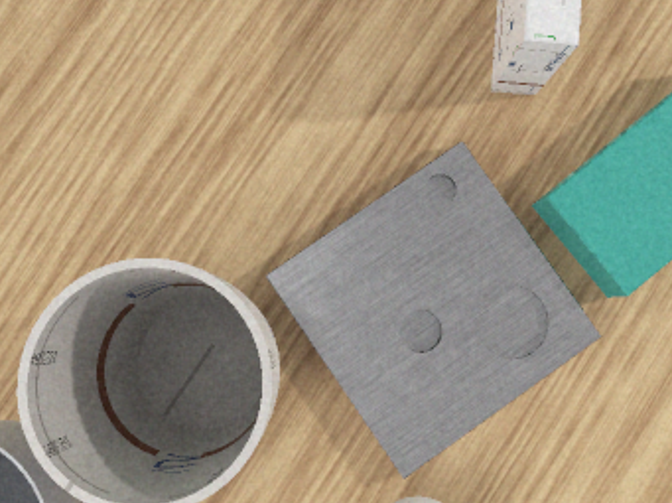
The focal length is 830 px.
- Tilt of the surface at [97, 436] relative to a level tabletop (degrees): 87 degrees
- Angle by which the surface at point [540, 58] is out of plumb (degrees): 0 degrees
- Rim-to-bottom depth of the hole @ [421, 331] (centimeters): 0.9cm
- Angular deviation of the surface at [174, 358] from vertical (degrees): 90 degrees
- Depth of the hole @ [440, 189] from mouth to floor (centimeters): 0.4cm
